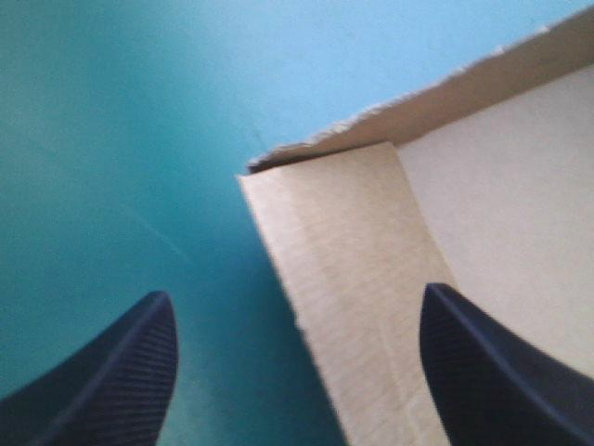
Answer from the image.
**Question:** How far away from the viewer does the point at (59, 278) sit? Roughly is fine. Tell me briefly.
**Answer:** Looks like 275 millimetres.

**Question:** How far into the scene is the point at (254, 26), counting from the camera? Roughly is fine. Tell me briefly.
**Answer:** Maybe 267 millimetres.

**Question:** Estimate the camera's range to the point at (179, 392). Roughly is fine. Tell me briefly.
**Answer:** It's 270 millimetres away.

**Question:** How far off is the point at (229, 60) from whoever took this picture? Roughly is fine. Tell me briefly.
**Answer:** About 267 millimetres from the camera.

